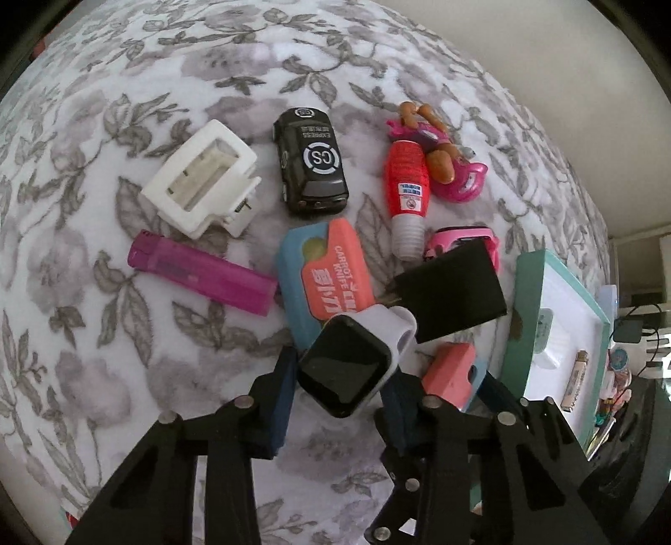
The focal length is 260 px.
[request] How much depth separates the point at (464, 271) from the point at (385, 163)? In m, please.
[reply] In this image, the point at (385, 163) is behind the point at (464, 271) by roughly 0.035 meters.
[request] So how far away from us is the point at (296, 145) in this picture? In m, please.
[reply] The point at (296, 145) has a depth from the camera of 0.111 meters.
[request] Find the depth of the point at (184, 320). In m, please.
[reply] The range from the camera to the point at (184, 320) is 0.111 meters.
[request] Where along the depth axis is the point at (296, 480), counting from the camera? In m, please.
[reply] From the look of it, the point at (296, 480) is 0.118 meters from the camera.
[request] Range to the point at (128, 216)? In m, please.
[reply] The point at (128, 216) appears at a camera distance of 0.104 meters.
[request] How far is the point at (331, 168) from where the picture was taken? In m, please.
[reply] From the lens, the point at (331, 168) is about 0.112 meters away.
